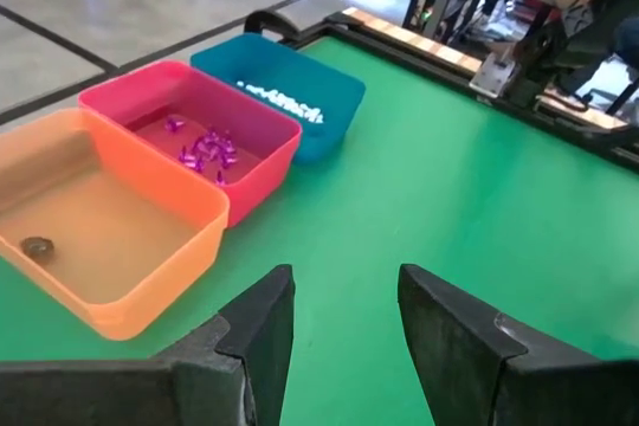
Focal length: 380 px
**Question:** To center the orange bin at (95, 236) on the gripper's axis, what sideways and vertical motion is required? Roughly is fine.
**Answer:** 206 mm to the left, then 80 mm down.

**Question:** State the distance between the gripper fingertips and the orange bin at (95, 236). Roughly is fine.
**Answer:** Roughly 312 mm.

